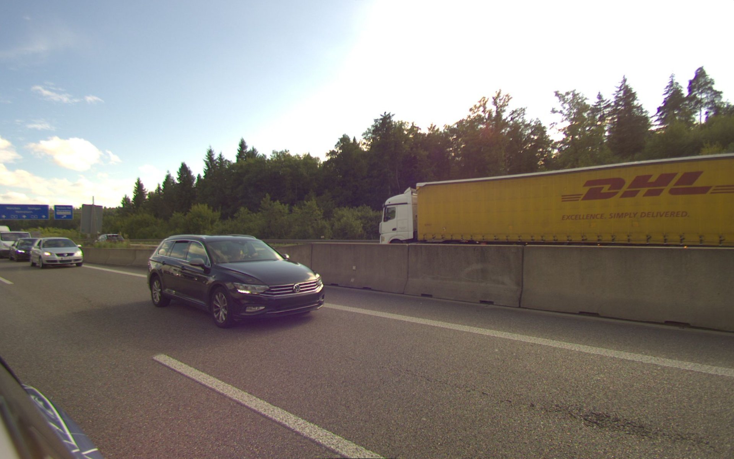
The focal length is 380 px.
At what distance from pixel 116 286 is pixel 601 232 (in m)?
17.7

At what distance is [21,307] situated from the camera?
27.4 ft

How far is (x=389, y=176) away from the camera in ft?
249

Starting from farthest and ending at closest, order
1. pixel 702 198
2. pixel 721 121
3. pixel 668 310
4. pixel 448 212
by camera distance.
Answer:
pixel 721 121 > pixel 448 212 > pixel 702 198 > pixel 668 310

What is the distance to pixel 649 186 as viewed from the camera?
14581mm

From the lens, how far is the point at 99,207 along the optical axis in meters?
27.8

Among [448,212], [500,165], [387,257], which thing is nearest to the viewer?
[387,257]

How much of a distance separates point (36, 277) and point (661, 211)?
24.0 metres

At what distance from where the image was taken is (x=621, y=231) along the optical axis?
49.8 feet

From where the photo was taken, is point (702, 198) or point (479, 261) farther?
point (702, 198)

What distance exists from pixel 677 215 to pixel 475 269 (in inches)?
438

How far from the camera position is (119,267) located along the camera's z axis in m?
19.5

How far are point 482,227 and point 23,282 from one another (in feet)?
61.2

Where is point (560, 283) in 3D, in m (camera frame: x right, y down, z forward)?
(3.64, 0.98, 6.97)

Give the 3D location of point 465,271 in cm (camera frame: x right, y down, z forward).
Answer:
(222, 89, 815)

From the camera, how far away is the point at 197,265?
672cm

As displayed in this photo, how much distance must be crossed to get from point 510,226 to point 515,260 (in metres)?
11.2

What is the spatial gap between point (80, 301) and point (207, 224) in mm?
55848

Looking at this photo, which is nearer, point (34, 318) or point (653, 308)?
point (653, 308)

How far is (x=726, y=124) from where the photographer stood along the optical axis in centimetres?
4162

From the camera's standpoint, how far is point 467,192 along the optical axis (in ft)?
63.5

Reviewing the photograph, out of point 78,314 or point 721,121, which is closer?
point 78,314

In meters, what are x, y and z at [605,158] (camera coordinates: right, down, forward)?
(37.27, -10.40, 58.17)
